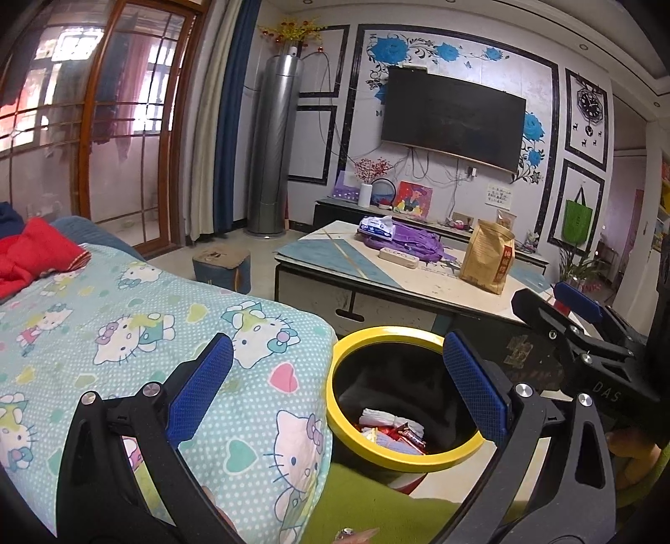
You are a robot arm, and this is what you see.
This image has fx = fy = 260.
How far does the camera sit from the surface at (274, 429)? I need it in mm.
185 mm
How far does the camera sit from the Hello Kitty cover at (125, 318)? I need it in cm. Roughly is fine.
27 cm
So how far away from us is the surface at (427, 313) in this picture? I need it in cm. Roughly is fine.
80 cm
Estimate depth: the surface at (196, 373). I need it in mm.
79 mm
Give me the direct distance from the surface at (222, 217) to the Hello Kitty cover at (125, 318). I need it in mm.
2032 mm
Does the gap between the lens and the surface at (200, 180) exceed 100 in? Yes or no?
no
